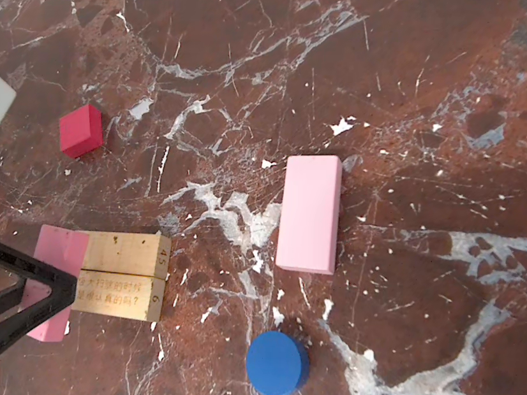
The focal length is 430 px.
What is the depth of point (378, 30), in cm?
26.8
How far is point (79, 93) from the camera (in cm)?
37.3
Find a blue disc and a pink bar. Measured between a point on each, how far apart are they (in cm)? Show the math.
Blue disc: pixel (276, 361), depth ≈ 21.9 cm
Pink bar: pixel (315, 172), depth ≈ 24.2 cm
Gap in the image plane ≈ 9.3 cm
Depth gap = 24.2 - 21.9 = 2.3 cm
Straight-line distance = √(gap in the image plane² + depth gap²) = √(9.3² + 2.3²) = 9.6 cm
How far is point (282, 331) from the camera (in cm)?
23.8
